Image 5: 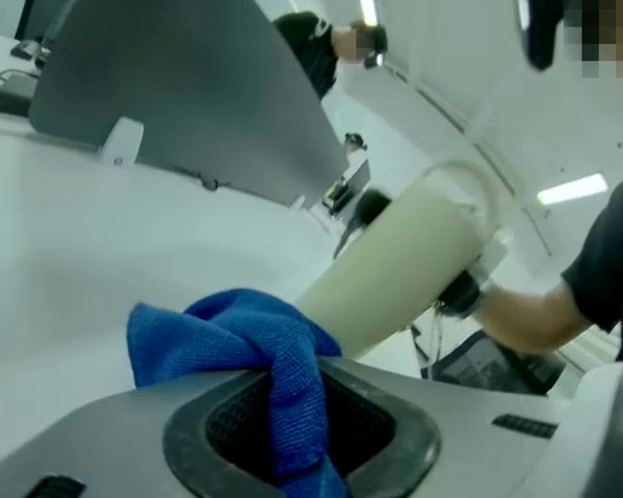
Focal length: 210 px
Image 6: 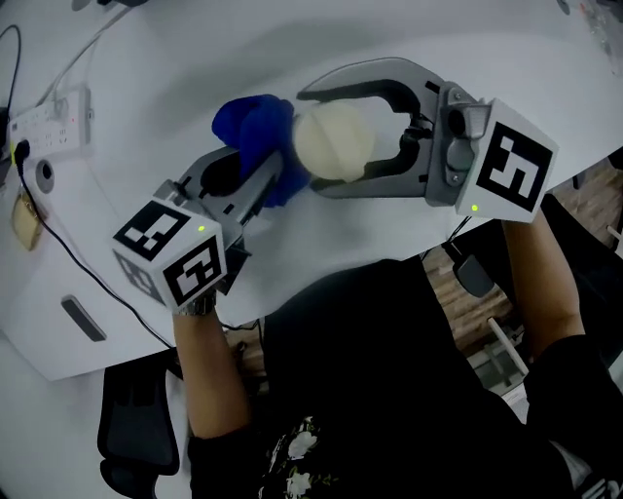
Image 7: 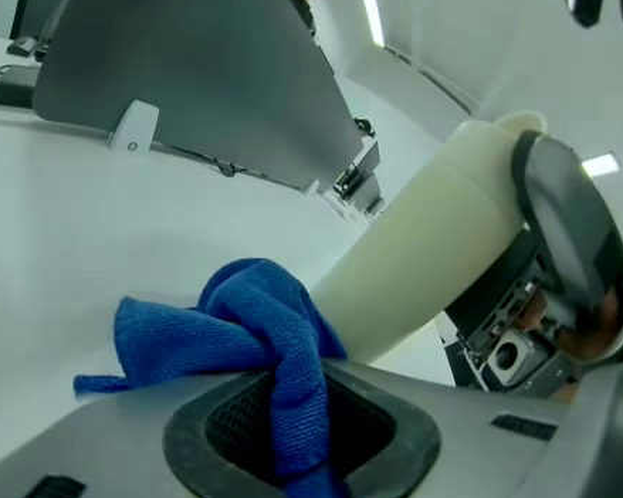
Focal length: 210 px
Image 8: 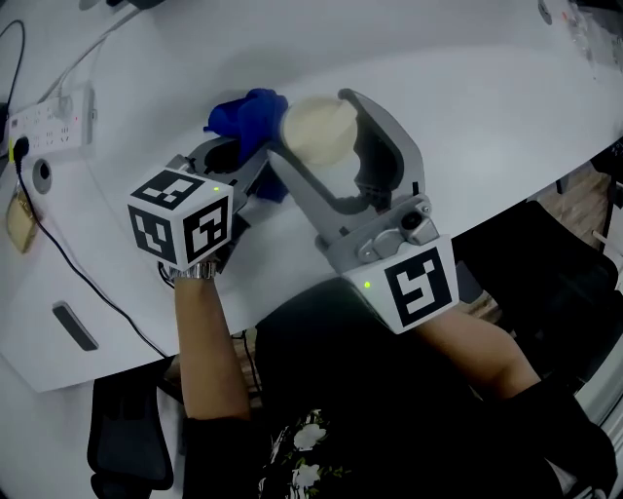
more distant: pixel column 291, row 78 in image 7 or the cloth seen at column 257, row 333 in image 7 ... Pixel column 291, row 78 in image 7.
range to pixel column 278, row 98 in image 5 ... 319 mm.
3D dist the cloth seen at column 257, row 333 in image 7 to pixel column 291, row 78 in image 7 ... 372 mm.
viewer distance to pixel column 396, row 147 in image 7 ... 3538 mm.
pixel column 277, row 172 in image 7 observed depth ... 488 mm.
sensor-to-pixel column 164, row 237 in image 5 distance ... 198 mm.
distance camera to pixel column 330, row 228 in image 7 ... 573 mm.
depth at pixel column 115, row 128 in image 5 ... 168 mm.
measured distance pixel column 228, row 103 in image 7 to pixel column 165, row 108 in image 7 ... 90 mm.
